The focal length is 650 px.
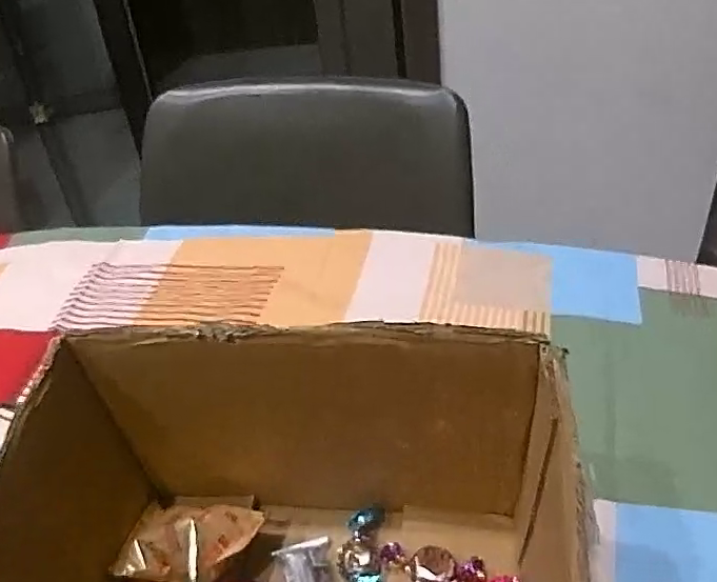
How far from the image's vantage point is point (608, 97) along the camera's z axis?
120.4 centimetres

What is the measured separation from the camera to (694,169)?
1.243 m

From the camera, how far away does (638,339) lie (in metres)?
0.467

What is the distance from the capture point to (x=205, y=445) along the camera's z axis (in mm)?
339

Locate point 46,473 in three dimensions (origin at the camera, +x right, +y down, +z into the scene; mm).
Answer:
(-147, 79, 270)

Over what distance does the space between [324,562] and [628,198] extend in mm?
1224

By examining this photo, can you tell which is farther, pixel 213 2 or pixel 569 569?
pixel 213 2

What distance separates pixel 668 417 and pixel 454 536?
7.13 inches

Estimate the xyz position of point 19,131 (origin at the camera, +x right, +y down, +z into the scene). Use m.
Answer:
(-0.983, -0.517, 1.701)

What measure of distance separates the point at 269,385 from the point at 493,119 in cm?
113.3

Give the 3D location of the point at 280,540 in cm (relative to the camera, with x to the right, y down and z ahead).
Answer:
(-4.6, 14.3, 35.4)

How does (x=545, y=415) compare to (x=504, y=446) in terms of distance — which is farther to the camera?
(x=504, y=446)

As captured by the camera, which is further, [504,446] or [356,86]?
[356,86]

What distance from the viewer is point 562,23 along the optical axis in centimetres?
113.5

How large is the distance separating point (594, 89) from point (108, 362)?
1168 mm

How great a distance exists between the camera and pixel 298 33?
3.232 m

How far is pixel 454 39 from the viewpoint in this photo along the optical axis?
3.992 feet

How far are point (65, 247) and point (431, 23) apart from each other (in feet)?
2.806

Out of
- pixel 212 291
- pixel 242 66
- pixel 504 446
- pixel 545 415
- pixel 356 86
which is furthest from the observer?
pixel 242 66

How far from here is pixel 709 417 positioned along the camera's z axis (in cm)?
40.2

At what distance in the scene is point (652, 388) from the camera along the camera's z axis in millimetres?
428

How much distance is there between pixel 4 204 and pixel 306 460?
0.622 m

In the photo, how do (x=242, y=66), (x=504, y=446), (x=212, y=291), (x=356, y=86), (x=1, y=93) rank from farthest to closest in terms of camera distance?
(x=242, y=66) → (x=1, y=93) → (x=356, y=86) → (x=212, y=291) → (x=504, y=446)
